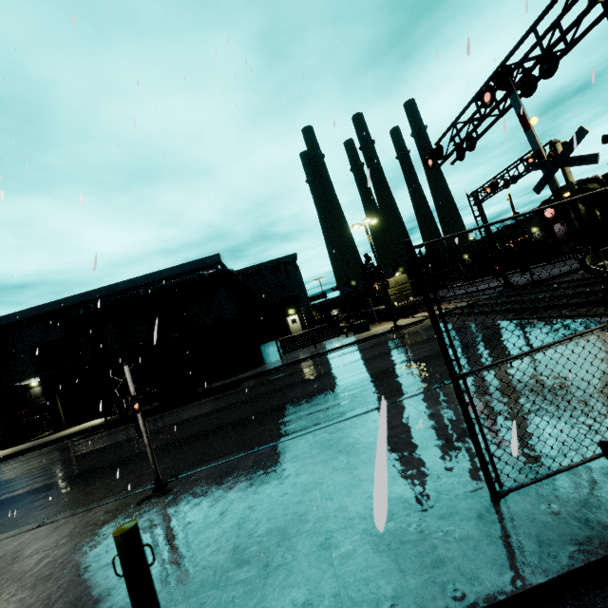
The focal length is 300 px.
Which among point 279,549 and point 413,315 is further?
point 413,315

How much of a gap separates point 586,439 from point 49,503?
507 inches

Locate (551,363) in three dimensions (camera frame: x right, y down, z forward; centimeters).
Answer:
(556, 134, 684)

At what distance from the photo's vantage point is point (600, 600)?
232 cm

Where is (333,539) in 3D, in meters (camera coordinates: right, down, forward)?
(0.36, 2.79, 3.61)

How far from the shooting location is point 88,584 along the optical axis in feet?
13.8

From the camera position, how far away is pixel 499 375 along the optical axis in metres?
7.09

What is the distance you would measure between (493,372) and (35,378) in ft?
112

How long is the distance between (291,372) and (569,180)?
1582cm

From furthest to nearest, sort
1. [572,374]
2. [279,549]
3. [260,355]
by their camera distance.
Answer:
[260,355] > [572,374] > [279,549]

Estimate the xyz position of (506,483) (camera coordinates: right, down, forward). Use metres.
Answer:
(2.42, 2.14, 3.63)

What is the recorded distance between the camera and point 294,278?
2304 inches

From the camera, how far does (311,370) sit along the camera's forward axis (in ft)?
58.2

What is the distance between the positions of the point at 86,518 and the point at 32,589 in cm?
203

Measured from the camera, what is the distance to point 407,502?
385 cm

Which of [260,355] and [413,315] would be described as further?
[260,355]

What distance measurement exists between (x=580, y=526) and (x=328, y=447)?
401 cm

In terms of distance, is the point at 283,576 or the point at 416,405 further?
the point at 416,405

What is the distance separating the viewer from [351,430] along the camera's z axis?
6605 mm

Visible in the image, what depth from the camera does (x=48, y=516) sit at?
798 centimetres

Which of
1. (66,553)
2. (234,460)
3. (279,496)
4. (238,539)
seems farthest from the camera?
(234,460)

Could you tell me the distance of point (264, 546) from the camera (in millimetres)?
3855

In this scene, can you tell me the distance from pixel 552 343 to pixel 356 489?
3.24m
